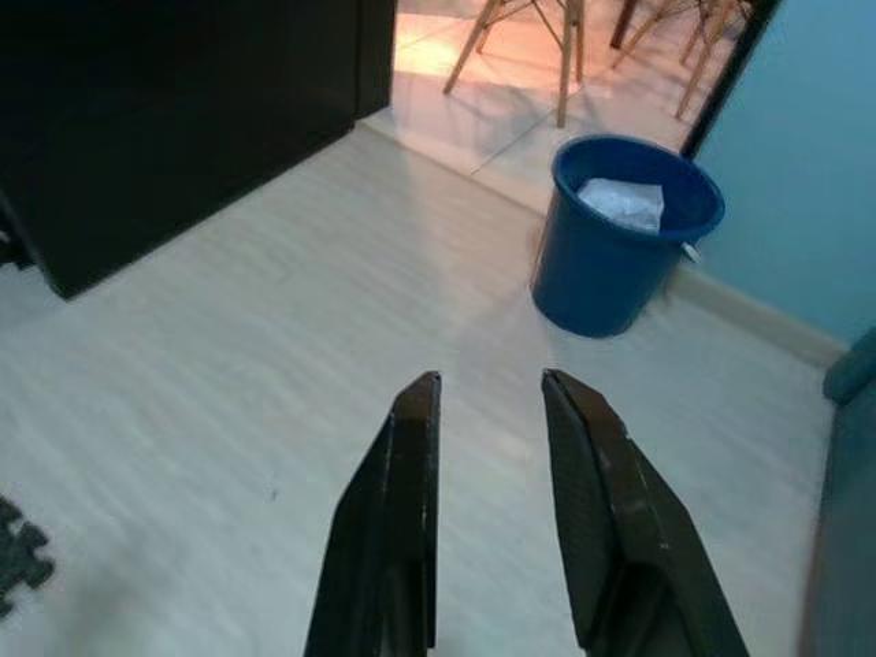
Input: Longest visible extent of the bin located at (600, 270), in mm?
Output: 356 millimetres
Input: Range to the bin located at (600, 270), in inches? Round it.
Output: 35 inches
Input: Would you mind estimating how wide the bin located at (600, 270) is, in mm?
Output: 237 millimetres
